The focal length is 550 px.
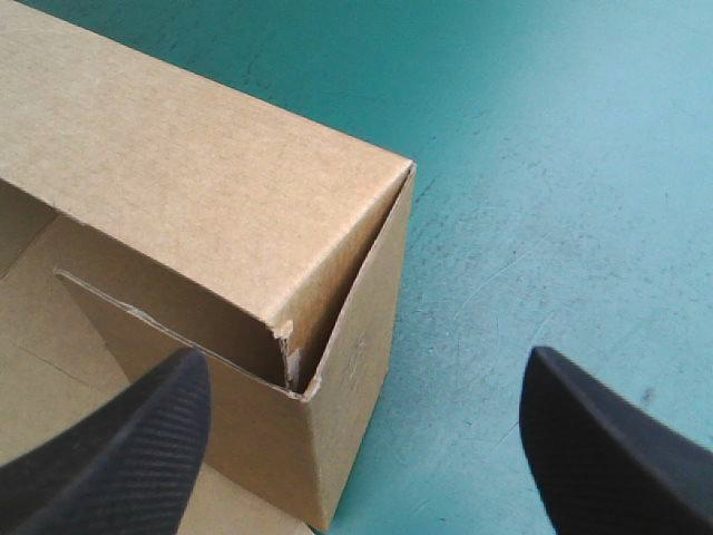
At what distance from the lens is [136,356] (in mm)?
220

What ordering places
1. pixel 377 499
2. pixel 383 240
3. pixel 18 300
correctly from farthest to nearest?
pixel 18 300 > pixel 377 499 > pixel 383 240

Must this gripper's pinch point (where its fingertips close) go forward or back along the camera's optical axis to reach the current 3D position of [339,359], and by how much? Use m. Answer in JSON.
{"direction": "forward", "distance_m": 0.066}

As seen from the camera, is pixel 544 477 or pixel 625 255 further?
pixel 625 255

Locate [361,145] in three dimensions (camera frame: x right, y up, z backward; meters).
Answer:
(0.002, 0.038, -0.215)

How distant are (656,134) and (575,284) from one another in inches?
5.57

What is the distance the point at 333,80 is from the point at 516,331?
249 millimetres

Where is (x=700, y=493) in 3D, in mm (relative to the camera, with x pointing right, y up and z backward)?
(42, -31, -68)

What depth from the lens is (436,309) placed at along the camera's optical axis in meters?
0.371

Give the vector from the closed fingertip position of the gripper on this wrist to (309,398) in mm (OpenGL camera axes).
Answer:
(-15, -15, -42)

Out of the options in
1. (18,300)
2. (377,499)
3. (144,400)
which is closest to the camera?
(144,400)

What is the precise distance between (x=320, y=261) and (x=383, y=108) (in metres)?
0.300

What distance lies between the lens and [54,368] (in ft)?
1.210

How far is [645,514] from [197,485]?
31.0 centimetres

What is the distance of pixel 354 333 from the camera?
0.200 m

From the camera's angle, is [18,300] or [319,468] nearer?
[319,468]

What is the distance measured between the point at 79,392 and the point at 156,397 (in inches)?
12.22

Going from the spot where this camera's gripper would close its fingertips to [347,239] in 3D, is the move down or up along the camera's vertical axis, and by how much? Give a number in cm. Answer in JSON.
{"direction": "up", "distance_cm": 3.3}

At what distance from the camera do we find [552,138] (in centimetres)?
42.1

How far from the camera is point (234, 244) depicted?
169 mm

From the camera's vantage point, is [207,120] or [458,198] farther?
[458,198]

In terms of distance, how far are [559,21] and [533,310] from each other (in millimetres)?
259

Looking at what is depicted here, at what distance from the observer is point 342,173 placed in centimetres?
20.1

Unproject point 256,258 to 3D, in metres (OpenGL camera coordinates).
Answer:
(-0.030, -0.005, -0.166)

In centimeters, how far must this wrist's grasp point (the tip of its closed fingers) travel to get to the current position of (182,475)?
4.0

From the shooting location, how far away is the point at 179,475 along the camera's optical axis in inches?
4.15

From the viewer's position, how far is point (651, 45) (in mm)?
451
